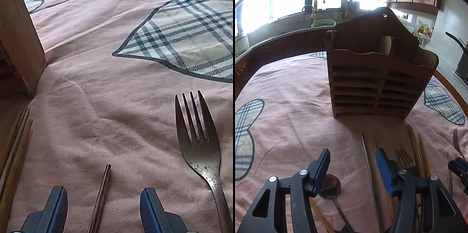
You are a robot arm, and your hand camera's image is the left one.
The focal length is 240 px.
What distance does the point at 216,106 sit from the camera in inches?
6.63

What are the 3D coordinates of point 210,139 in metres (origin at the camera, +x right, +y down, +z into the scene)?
(0.064, 0.015, 0.153)

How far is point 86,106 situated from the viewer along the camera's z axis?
19.8cm

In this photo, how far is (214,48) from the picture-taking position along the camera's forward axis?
21.5cm

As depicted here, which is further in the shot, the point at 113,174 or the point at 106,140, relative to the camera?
the point at 106,140

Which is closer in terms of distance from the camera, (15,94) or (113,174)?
(113,174)

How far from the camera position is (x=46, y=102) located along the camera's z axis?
0.214 metres

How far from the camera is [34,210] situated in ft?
0.466

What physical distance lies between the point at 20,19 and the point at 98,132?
0.139m

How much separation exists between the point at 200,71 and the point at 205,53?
0.096ft

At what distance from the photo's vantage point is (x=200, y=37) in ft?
0.764

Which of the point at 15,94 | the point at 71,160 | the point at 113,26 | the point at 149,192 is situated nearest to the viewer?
the point at 149,192

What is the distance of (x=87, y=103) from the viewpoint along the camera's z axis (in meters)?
0.201

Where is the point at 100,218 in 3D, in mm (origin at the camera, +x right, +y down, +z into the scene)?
(-9, 60, 131)

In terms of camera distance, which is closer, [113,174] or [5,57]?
[113,174]

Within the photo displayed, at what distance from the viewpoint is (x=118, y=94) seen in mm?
200

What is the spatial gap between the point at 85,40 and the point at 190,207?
0.734 ft

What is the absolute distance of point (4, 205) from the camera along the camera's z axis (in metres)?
0.148

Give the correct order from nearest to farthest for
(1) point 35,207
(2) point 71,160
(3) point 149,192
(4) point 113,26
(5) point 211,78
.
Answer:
(3) point 149,192, (1) point 35,207, (2) point 71,160, (5) point 211,78, (4) point 113,26

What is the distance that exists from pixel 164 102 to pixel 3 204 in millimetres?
143

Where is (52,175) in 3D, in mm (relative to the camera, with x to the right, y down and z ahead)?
(-44, 41, 159)

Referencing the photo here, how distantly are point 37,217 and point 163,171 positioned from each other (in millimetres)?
84

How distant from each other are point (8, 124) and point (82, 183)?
0.342 ft
